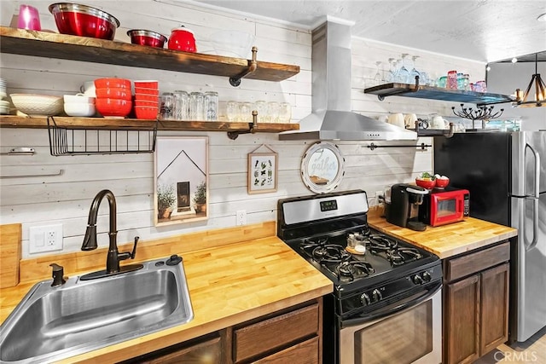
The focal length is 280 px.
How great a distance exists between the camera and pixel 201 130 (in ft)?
4.63

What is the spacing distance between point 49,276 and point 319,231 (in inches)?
60.3

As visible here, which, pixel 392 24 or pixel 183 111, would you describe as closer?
pixel 183 111

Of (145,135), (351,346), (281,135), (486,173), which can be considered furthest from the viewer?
(486,173)

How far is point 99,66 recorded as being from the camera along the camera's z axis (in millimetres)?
1415

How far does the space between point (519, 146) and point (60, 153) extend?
2.83 m

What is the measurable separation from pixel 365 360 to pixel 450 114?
2350 millimetres

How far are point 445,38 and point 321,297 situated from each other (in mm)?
2197

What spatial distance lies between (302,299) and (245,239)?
696 mm

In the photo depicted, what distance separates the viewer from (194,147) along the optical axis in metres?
1.65

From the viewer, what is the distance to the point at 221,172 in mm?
1736

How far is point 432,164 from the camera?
8.58ft

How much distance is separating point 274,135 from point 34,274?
1.47 m

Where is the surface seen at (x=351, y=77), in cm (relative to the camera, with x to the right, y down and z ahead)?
(57, -77, 205)

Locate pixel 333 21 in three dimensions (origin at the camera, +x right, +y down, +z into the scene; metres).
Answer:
(0.39, -1.03, 1.81)

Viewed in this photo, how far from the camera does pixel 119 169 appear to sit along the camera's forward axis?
1.50 metres

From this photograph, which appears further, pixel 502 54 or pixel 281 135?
pixel 502 54

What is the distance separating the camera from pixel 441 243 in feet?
5.75

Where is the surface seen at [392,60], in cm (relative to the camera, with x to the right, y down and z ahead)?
(94, -95, 221)

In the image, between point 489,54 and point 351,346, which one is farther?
point 489,54

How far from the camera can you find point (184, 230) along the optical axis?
5.48ft

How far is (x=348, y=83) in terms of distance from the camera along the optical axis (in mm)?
1877

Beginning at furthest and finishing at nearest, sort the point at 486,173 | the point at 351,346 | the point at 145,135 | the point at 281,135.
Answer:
the point at 486,173 → the point at 281,135 → the point at 145,135 → the point at 351,346
